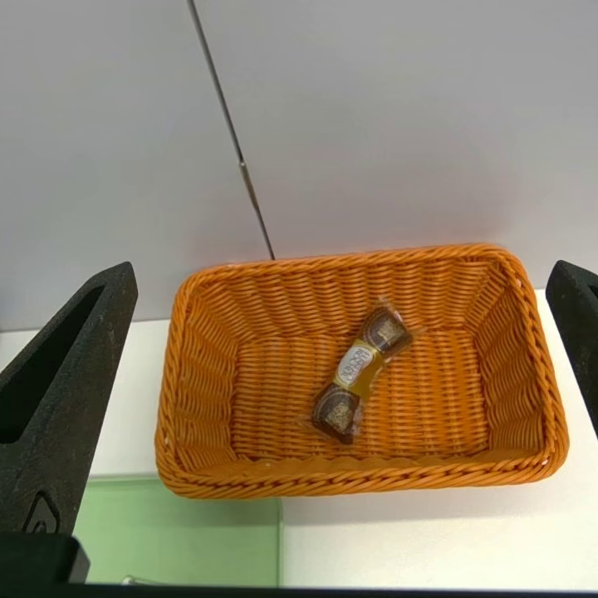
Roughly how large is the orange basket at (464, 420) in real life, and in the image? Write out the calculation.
Actual size ≈ 29.4 cm
Edge pixels: (163, 384), (549, 360)
Apparent size = √((549 − 163)² + (384 − 360)²) = 387 px
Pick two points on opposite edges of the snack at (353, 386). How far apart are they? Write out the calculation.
Actual size ≈ 11.9 cm
Edge pixels: (327, 433), (396, 313)
Apparent size = √((396 − 327)² + (433 − 313)²) = 138 px
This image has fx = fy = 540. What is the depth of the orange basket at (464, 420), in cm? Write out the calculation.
Depth = focal length × actual size ÷ apparent size = 540 × 29.4 ÷ 387 = 41.0 cm
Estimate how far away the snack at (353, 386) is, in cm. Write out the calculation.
Depth = focal length × actual size ÷ apparent size = 540 × 11.9 ÷ 138 = 46.6 cm
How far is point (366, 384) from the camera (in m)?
0.454
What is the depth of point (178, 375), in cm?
43.5
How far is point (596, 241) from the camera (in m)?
0.464
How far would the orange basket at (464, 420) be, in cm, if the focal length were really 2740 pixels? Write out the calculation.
Depth = focal length × actual size ÷ apparent size = 2740 × 29.4 ÷ 387 = 208.2 cm
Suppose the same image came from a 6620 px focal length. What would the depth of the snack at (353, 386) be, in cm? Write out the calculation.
Depth = focal length × actual size ÷ apparent size = 6620 × 11.9 ÷ 138 = 570.9 cm
